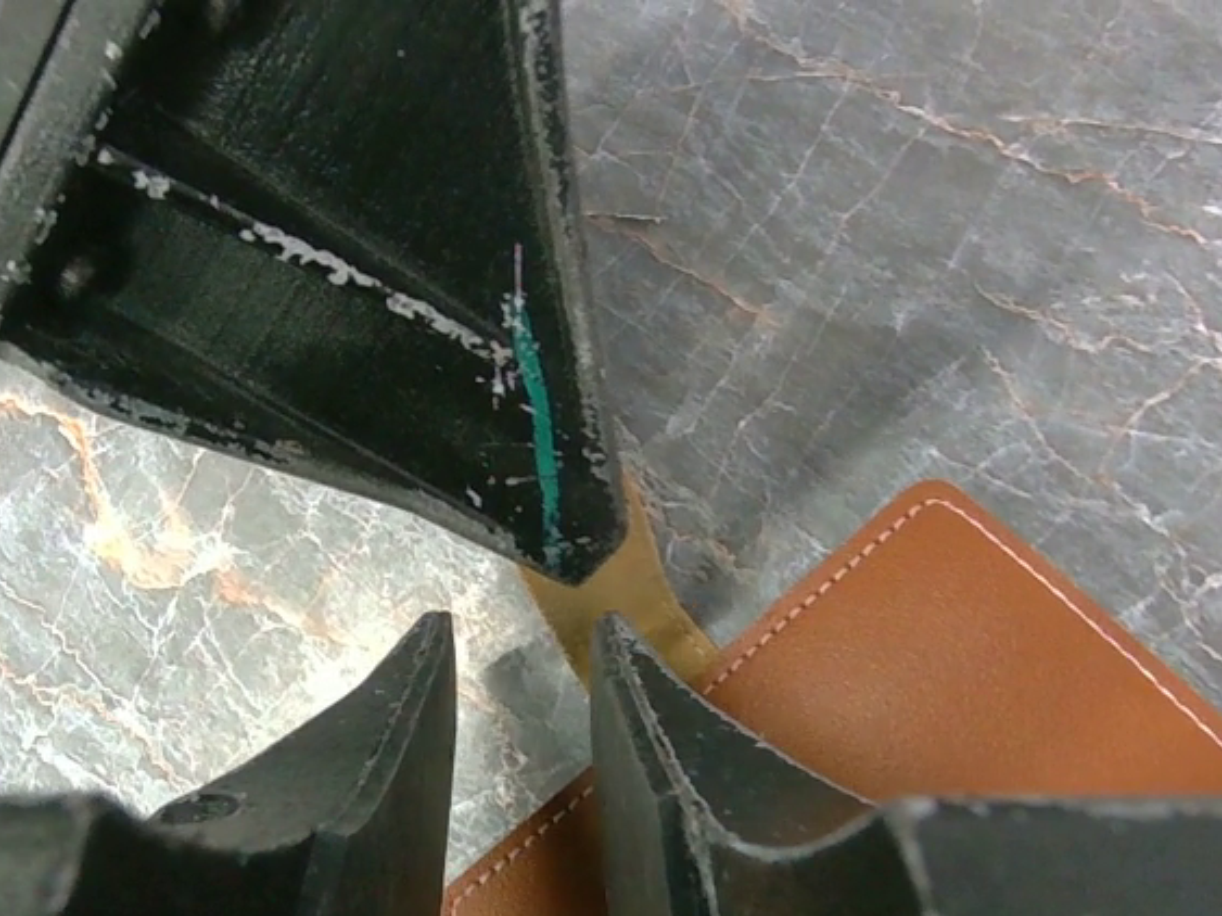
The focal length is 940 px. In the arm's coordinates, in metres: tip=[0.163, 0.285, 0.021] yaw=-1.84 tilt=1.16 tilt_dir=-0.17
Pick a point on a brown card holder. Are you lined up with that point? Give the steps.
Brown card holder: pixel (936, 673)
Where the gripper would land if lowered vertically: (544, 643)
Gap right in the image: about 0.061 m
Gap up in the image: about -0.009 m
Image right, in the arm's axes = (cos(yaw), sin(yaw)) = (cos(-1.84), sin(-1.84)) = (-0.266, -0.964)
Image up, in the arm's axes = (-sin(yaw), cos(yaw)) = (0.964, -0.266)
Move = gap right * image right + gap up * image up = 0.061 * (-0.266, -0.964) + (-0.009) * (0.964, -0.266) = (-0.025, -0.056) m
Goal = tip + move = (0.163, 0.285) + (-0.025, -0.056) = (0.138, 0.229) m
Distance to move = sqrt((-0.025)^2 + (-0.056)^2) = 0.061 m
Lined up (within 0.02 m)? 0.061 >= 0.02, so no
